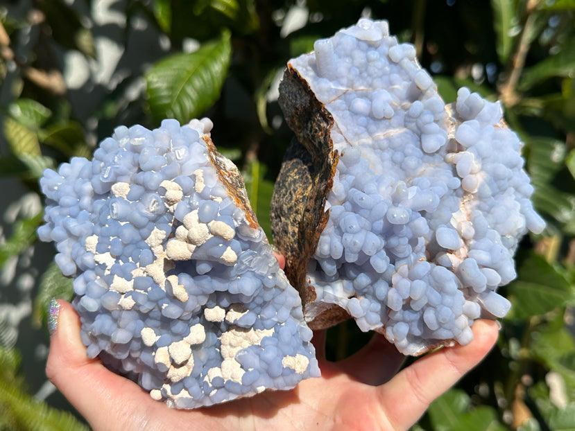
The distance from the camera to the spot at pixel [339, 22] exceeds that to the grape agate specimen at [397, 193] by 98 mm.
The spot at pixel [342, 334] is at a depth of 324 mm.
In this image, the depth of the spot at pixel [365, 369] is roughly 265 mm.
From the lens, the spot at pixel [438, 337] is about 227 mm away.
